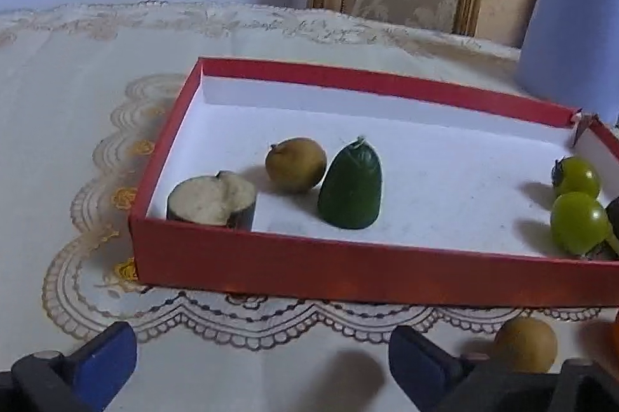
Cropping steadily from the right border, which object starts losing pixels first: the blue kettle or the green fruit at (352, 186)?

The blue kettle

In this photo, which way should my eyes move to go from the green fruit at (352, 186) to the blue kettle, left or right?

Right

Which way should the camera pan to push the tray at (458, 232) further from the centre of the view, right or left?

Left

